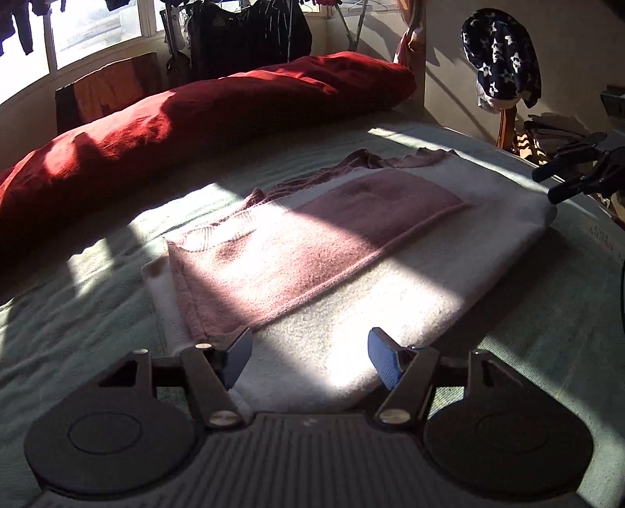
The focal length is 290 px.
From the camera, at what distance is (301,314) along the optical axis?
22.1 cm

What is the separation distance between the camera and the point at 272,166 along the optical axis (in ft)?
1.54

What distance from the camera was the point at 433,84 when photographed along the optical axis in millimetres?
1483

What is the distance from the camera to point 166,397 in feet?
0.57

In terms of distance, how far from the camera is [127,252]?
0.33 metres

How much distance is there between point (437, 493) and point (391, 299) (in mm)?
195

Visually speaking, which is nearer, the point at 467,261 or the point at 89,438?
the point at 89,438

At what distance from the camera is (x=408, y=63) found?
5.119 ft

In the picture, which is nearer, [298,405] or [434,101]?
[298,405]

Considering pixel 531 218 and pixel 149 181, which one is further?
pixel 149 181

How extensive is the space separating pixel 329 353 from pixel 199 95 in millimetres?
604

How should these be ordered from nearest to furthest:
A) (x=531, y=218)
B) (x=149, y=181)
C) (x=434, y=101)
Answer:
(x=531, y=218)
(x=149, y=181)
(x=434, y=101)

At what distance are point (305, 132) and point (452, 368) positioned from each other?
61.7 centimetres

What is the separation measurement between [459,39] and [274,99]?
4.770 feet

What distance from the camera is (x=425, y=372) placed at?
82 millimetres

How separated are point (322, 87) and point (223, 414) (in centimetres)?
74.9

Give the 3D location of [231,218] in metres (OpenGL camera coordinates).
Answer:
(-0.094, 0.055, -0.341)

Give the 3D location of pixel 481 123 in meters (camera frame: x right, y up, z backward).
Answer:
(1.001, 0.818, -1.341)

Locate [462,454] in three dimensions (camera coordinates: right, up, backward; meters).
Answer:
(0.031, -0.039, -0.044)

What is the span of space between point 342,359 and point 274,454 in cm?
14.8

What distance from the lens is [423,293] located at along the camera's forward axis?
22.6 cm

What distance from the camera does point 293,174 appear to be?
435 millimetres

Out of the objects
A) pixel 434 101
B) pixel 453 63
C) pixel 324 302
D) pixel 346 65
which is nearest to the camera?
pixel 324 302
